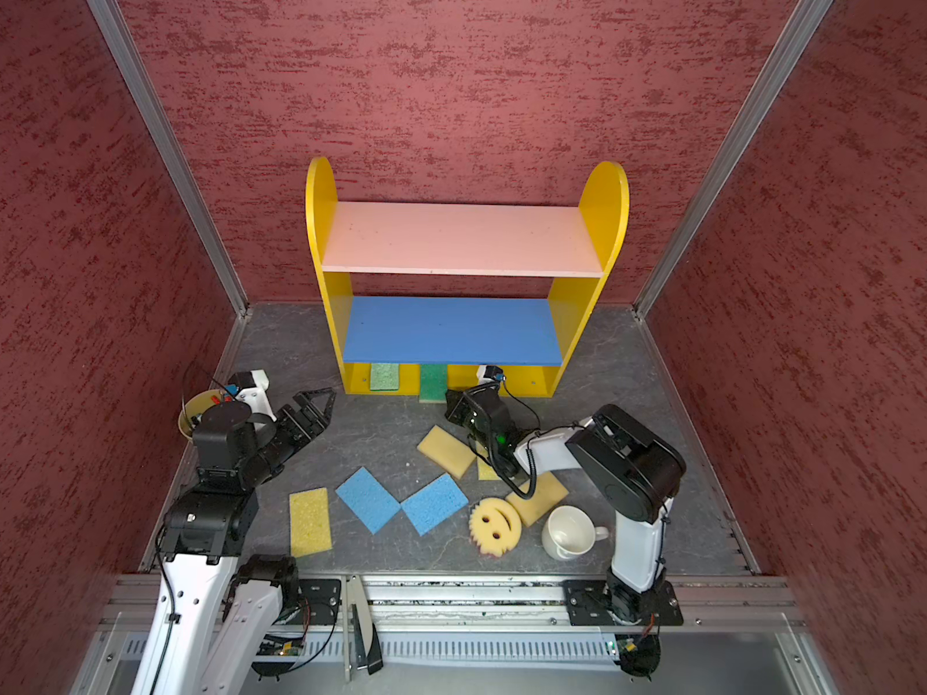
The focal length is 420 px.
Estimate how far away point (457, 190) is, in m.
0.99
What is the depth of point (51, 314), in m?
0.63
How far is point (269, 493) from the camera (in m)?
0.88
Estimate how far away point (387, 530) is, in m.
0.83
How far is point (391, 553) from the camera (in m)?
0.81
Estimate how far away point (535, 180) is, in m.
0.96
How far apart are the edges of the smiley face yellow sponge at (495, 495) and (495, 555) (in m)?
0.11
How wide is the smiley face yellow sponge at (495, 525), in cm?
10.6
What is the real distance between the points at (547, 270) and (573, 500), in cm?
48.7
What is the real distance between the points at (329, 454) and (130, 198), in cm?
64.7
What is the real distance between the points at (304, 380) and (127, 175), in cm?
56.1
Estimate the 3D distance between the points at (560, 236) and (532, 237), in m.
0.05
